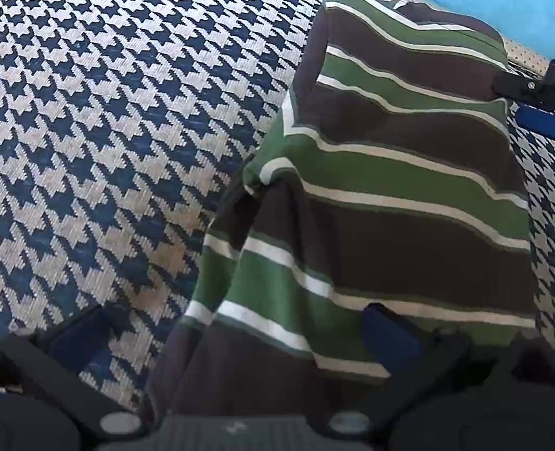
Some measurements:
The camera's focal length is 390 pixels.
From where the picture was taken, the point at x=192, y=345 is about 14 cm away.
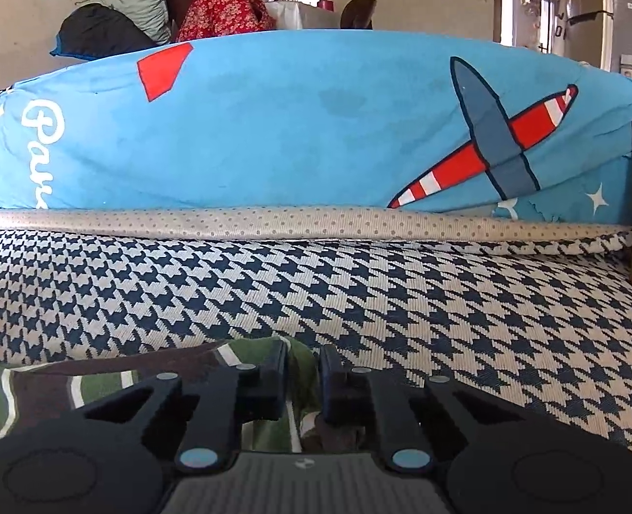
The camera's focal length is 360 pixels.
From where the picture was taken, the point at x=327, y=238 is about 28 cm away.
